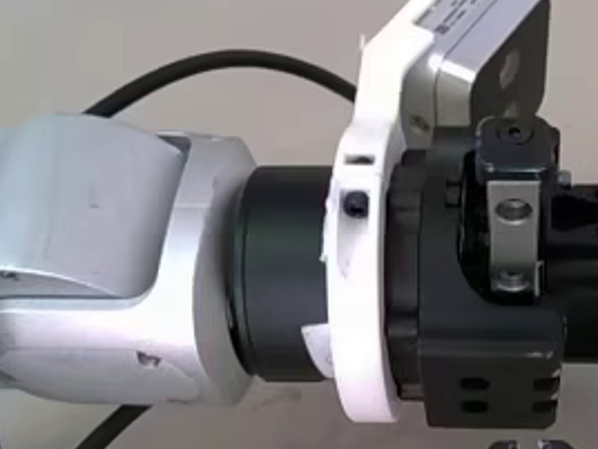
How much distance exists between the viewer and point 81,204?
178 millimetres

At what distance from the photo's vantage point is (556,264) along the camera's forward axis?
6.26 inches

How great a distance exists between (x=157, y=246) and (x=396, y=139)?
5.2 cm

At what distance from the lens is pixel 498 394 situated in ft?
0.526

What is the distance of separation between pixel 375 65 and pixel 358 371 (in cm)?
6.8

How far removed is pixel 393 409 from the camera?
17.0 cm

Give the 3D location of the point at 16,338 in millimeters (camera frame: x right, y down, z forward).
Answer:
(-54, 23, 179)

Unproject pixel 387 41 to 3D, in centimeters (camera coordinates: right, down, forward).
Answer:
(2.0, -3.9, 19.6)

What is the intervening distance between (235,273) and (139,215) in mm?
22

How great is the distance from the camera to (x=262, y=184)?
18.4 cm

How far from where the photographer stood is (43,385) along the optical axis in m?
0.189

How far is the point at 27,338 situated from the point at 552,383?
0.333 ft

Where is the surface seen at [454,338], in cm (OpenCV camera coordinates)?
(2.8, 2.0, 15.4)

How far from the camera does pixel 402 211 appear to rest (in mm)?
168

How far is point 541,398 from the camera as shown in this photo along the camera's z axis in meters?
0.160

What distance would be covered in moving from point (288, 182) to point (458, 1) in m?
0.059

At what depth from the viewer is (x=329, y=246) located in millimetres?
165
